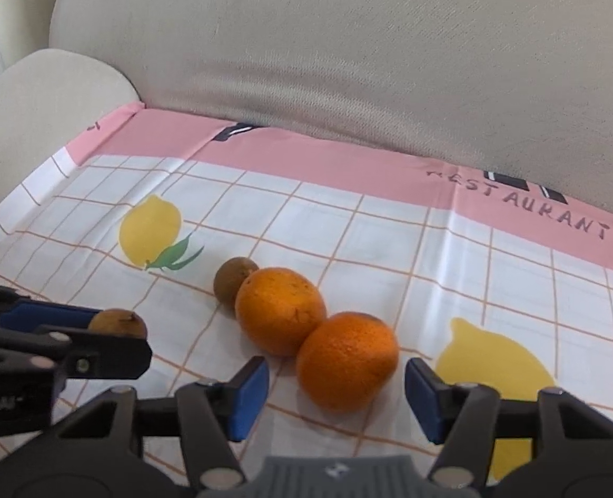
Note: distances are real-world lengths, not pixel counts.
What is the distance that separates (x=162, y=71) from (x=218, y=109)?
10.5cm

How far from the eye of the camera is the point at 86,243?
0.881 feet

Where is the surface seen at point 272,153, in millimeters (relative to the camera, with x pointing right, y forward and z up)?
(-31, 343, 84)

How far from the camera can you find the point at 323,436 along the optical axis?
17.1 cm

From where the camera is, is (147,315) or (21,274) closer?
(147,315)

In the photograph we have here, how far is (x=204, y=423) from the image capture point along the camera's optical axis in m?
0.075

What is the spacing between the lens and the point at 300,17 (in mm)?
355

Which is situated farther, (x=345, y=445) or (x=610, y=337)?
(x=610, y=337)

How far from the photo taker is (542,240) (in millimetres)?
260

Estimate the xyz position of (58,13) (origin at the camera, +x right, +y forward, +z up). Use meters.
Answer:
(-0.414, 0.466, 0.390)

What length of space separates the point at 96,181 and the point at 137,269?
152 millimetres

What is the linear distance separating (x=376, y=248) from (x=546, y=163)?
0.217 metres

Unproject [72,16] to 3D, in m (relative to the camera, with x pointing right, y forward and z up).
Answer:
(-0.370, 0.455, 0.365)

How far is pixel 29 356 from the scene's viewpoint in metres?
0.087

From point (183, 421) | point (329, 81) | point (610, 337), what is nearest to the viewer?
point (183, 421)

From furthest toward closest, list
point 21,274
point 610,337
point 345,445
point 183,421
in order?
point 21,274
point 610,337
point 345,445
point 183,421

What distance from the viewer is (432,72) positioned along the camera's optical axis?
0.334 m

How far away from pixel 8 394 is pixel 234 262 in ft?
0.495

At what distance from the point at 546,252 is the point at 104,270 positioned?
315 mm

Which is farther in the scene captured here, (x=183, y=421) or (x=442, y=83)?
(x=442, y=83)

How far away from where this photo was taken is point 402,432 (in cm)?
16.7

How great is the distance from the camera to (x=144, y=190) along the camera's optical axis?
31.1 cm

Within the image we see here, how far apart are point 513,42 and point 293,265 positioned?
28.5 centimetres
